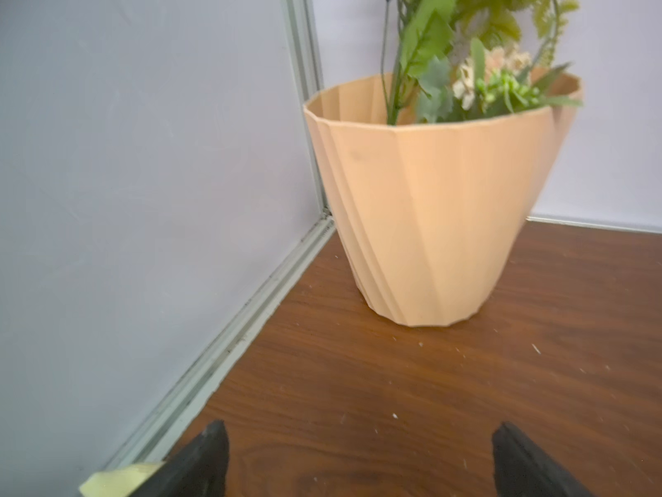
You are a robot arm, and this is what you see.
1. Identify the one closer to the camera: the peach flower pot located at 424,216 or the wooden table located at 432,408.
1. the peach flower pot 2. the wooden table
1. the peach flower pot
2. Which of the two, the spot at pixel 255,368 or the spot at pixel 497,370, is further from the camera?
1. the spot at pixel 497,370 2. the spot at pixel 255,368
2. the spot at pixel 255,368
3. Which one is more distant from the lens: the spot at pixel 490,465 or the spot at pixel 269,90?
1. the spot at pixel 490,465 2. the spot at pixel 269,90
2. the spot at pixel 269,90
